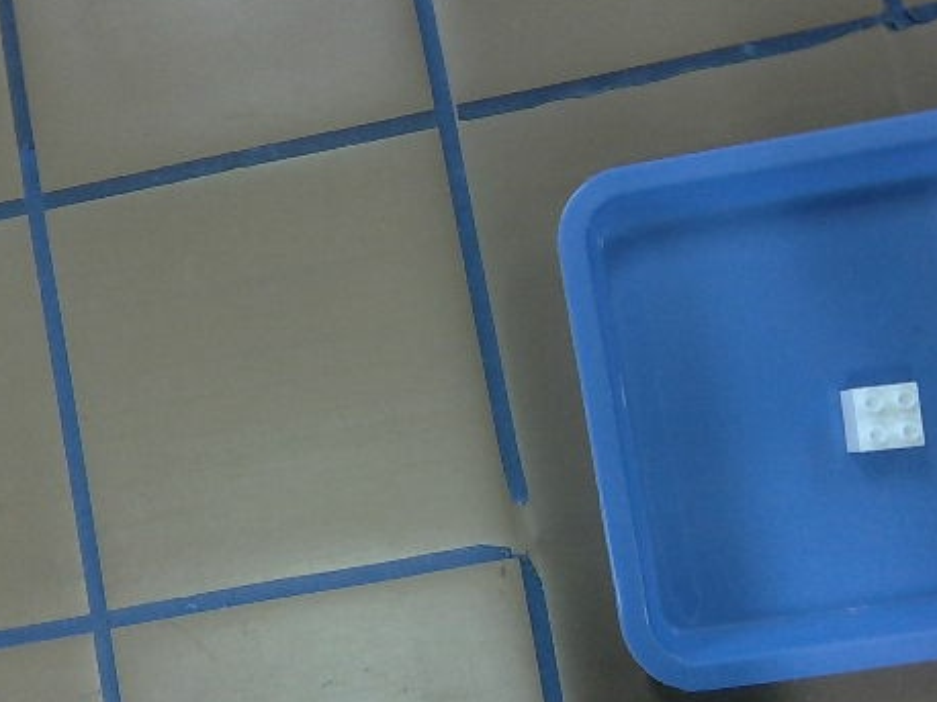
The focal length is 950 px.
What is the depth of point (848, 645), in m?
0.465
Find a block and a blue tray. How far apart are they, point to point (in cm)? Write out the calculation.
Block: at (880, 416), depth ≈ 47.9 cm
Blue tray: at (757, 279), depth ≈ 50.6 cm
Gap in the image plane ≈ 9.0 cm
Depth gap = 50.6 - 47.9 = 2.7 cm
Distance = √(gap in the image plane² + depth gap²) = √(9.0² + 2.7²) = 9.4 cm
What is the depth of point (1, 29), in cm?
55.0
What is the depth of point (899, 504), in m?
0.494
